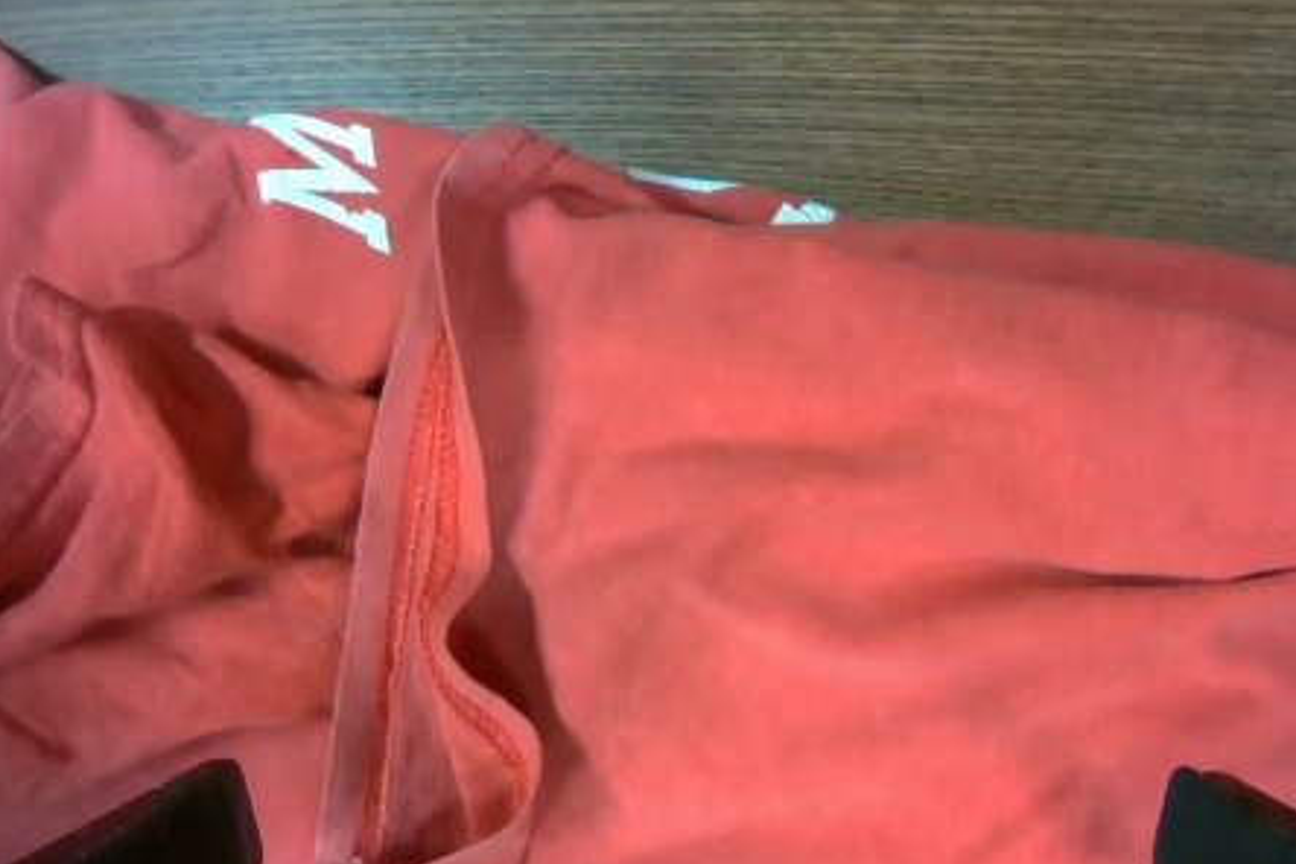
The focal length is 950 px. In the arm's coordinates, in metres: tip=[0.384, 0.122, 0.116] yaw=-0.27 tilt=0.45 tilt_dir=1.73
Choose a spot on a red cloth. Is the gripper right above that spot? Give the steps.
Red cloth: at (745, 553)
Spot straight below the gripper: (828, 616)
Gap right in the picture ~ -0.018 m
Gap up in the picture ~ 0.013 m
Picture right, in the arm's axes = (cos(yaw), sin(yaw)) = (cos(-0.27), sin(-0.27)) = (0.964, -0.267)
Picture up, in the arm's axes = (-sin(yaw), cos(yaw)) = (0.267, 0.964)
Move = gap right * picture right + gap up * picture up = -0.018 * (0.964, -0.267) + 0.013 * (0.267, 0.964) = (-0.014, 0.017) m
Target = tip + move = (0.384, 0.122) + (-0.014, 0.017) = (0.370, 0.139) m
Length of the move = sqrt((-0.014)**2 + 0.017**2) = 0.022 m
Lined up (within 0.02 m)? 0.022 >= 0.02, so no
